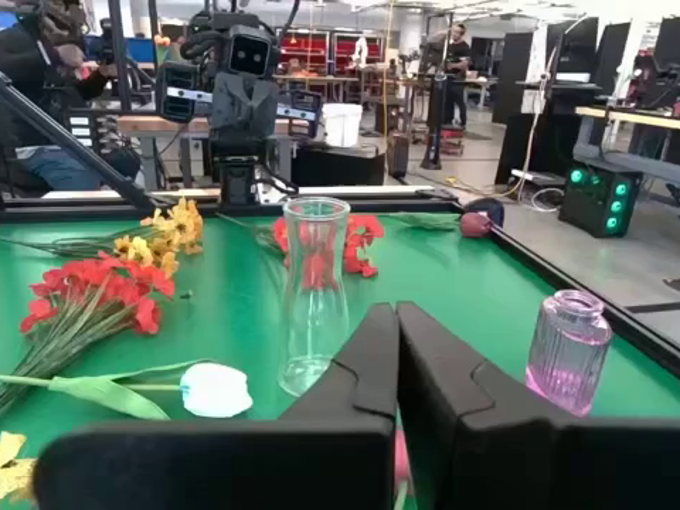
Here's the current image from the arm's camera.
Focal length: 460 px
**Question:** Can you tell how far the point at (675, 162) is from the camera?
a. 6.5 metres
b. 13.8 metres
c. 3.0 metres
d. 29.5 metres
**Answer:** c. 3.0 metres

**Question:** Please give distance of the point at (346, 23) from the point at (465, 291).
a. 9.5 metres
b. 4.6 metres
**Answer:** b. 4.6 metres

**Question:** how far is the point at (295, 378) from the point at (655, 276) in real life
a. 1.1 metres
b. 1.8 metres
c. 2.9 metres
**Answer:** c. 2.9 metres

